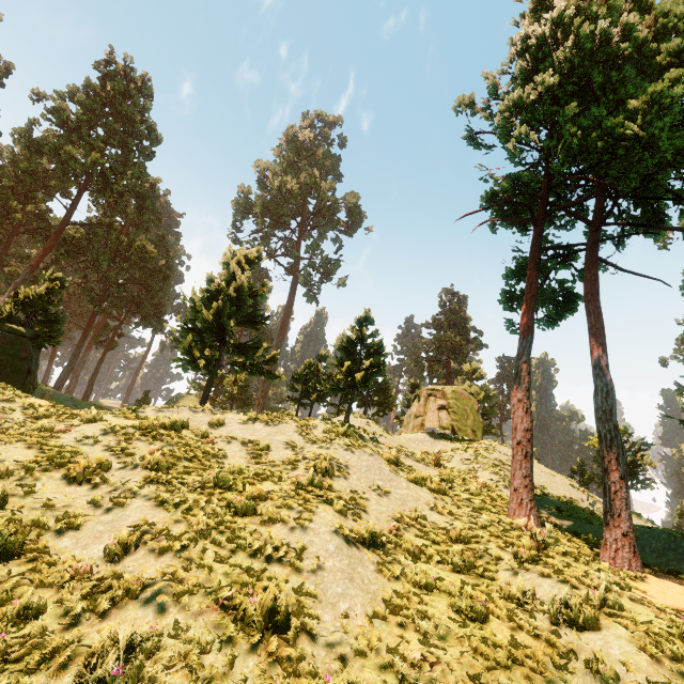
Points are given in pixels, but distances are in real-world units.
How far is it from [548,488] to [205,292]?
20.9m

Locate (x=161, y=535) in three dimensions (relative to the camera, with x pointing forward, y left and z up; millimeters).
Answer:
(6168, 3248, -3498)

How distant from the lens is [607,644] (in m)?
5.21

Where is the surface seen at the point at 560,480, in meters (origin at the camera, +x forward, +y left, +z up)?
(19.61, -12.53, -7.94)

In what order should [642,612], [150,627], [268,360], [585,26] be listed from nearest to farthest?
1. [150,627]
2. [642,612]
3. [585,26]
4. [268,360]

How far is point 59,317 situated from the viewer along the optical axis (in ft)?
59.2

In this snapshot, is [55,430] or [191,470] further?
[55,430]

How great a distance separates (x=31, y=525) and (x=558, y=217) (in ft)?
74.5

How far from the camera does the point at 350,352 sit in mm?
17891

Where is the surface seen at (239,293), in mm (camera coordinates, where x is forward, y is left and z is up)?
(18109, 5405, 2575)

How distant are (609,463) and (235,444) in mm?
11460

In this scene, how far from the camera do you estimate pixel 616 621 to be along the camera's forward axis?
559cm

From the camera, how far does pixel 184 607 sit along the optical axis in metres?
4.80

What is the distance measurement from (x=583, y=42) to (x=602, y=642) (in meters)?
16.7

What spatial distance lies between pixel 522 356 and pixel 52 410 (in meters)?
16.4

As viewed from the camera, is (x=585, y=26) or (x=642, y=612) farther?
(x=585, y=26)

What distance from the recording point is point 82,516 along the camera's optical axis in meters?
6.61

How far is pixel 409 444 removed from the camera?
817 inches

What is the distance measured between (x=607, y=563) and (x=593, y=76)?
15.9 meters

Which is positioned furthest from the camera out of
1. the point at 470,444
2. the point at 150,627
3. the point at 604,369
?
the point at 470,444

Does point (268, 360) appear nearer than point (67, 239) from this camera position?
Yes

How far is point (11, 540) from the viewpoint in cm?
545

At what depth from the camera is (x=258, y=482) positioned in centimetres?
941
